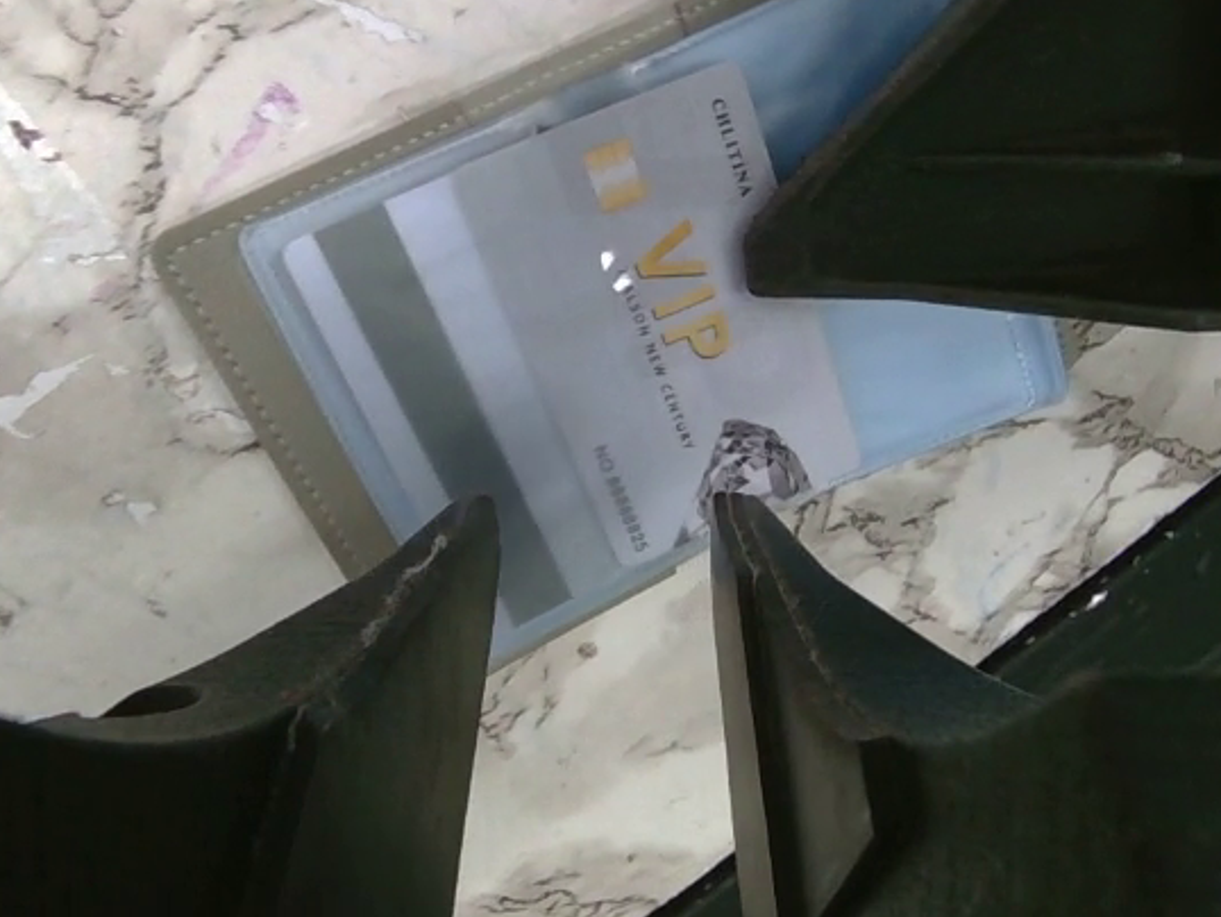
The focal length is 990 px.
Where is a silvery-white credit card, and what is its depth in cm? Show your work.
Location: (584, 384)
Edge pixels: (504, 150), (680, 544)
Span in pixels = √((680 − 504)² + (544 − 150)²) = 432 px
Actual span ≈ 8.5 cm
Depth = focal length × actual span / span in pixels = 990 × 8.5 / 432 = 19.5 cm
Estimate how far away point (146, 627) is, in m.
0.181
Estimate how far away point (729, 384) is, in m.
0.196
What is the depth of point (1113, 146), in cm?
14.4
